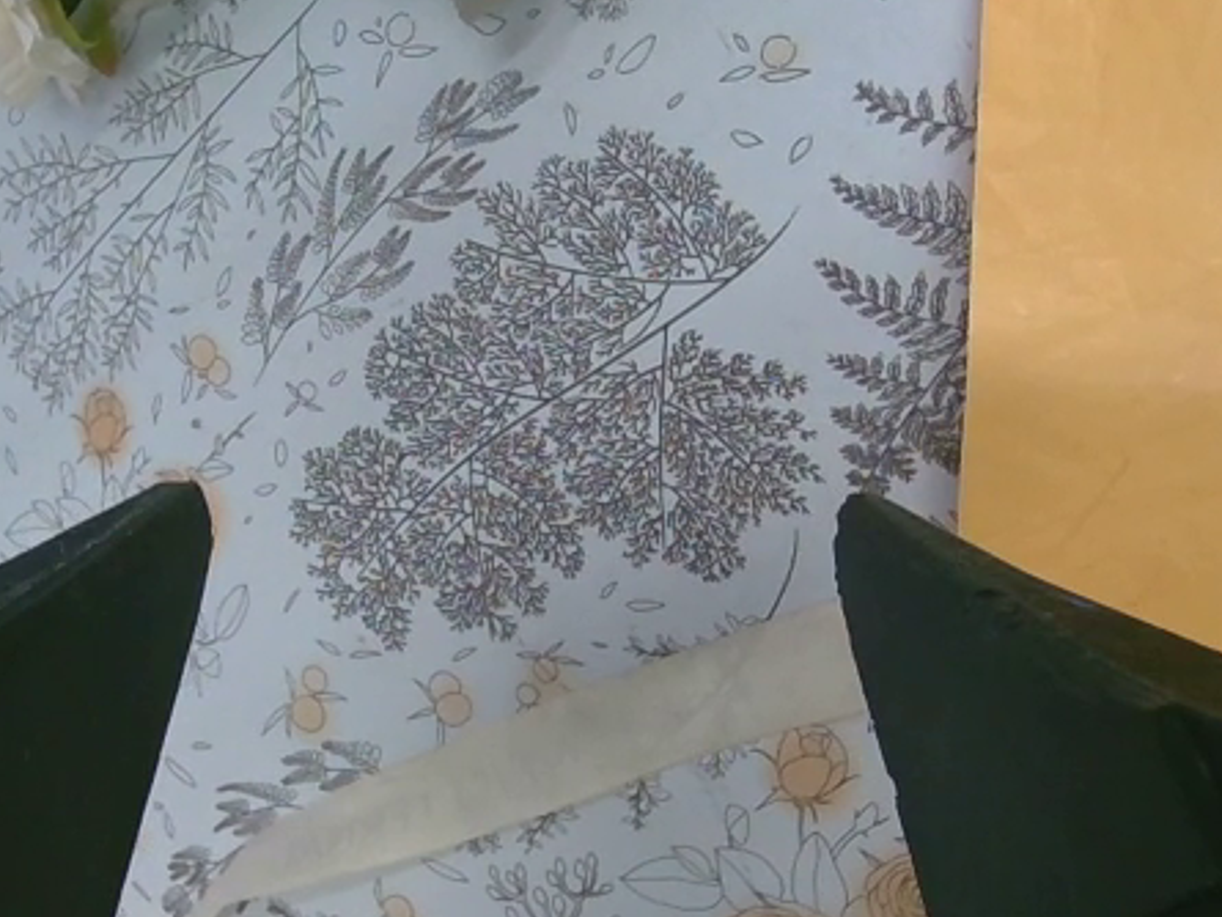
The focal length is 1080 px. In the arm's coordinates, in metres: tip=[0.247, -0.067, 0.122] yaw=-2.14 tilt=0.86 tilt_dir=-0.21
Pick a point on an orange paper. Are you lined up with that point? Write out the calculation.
Orange paper: pixel (1198, 410)
Spot straight below the gripper: (703, 426)
Offset right in the picture ≈ 0.098 m
Offset up in the picture ≈ 0.009 m
Picture right, in the arm's axes = (cos(yaw), sin(yaw)) = (cos(-2.14), sin(-2.14)) = (-0.539, -0.842)
Picture up, in the arm's axes = (-sin(yaw), cos(yaw)) = (0.842, -0.539)
Move = offset right × picture right + offset up × picture up = 0.098 × (-0.539, -0.842) + 0.009 × (0.842, -0.539) = (-0.045, -0.087) m
New position = tip + move = (0.247, -0.067) + (-0.045, -0.087) = (0.202, -0.154) m
Length of the move = √((-0.045)² + (-0.087)²) = 0.098 m
Lined up (within 0.02 m)? 0.098 ≥ 0.02, so no
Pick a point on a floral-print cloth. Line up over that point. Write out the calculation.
Floral-print cloth: pixel (528, 322)
Spot straight below the gripper: (703, 426)
Offset right in the picture ≈ -0.044 m
Offset up in the picture ≈ 0.023 m
Picture right, in the arm's axes = (cos(yaw), sin(yaw)) = (cos(-2.14), sin(-2.14)) = (-0.539, -0.842)
Picture up, in the arm's axes = (-sin(yaw), cos(yaw)) = (0.842, -0.539)
Move = offset right × picture right + offset up × picture up = -0.044 × (-0.539, -0.842) + 0.023 × (0.842, -0.539) = (0.043, 0.025) m
New position = tip + move = (0.247, -0.067) + (0.043, 0.025) = (0.290, -0.042) m
Length of the move = √(0.043² + 0.025²) = 0.050 m
Lined up to begin with (within 0.02 m)? 0.050 ≥ 0.02, so no
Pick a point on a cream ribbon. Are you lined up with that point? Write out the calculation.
Cream ribbon: pixel (778, 676)
Spot straight below the gripper: (703, 426)
Offset right in the picture ≈ 0.018 m
Offset up in the picture ≈ -0.057 m
Picture right, in the arm's axes = (cos(yaw), sin(yaw)) = (cos(-2.14), sin(-2.14)) = (-0.539, -0.842)
Picture up, in the arm's axes = (-sin(yaw), cos(yaw)) = (0.842, -0.539)
Move = offset right × picture right + offset up × picture up = 0.018 × (-0.539, -0.842) + (-0.057) × (0.842, -0.539) = (-0.058, 0.016) m
New position = tip + move = (0.247, -0.067) + (-0.058, 0.016) = (0.189, -0.051) m
Length of the move = √((-0.058)² + 0.016²) = 0.060 m
Lined up (within 0.02 m)? 0.060 ≥ 0.02, so no
